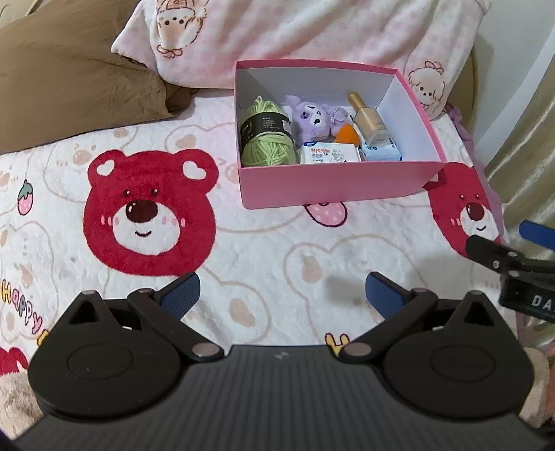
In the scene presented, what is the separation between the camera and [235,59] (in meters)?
0.37

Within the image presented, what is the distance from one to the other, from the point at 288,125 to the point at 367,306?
26.9cm

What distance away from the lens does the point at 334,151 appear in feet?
1.15

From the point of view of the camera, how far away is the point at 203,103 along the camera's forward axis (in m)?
0.44

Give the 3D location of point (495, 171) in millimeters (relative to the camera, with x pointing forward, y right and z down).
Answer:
(572, 644, -135)

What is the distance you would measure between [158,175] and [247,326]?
259 millimetres

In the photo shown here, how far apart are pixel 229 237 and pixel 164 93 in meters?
0.26

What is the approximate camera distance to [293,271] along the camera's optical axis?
33.3 cm

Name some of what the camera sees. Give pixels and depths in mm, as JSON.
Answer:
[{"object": "blanket", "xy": [278, 243], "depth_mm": 347}]

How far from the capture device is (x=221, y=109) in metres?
0.43

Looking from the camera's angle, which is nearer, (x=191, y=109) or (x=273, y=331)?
(x=273, y=331)

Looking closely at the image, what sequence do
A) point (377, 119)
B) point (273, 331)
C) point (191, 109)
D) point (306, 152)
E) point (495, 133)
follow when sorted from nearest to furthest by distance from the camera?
point (273, 331), point (306, 152), point (377, 119), point (191, 109), point (495, 133)

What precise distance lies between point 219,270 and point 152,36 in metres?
0.38

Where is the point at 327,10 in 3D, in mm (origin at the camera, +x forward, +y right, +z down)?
(315, 75, -330)

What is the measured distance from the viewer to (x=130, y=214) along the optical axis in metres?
0.34

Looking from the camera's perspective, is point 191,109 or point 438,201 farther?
point 191,109

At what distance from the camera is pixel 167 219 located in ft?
1.13

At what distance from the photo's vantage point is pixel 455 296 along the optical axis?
32.4cm
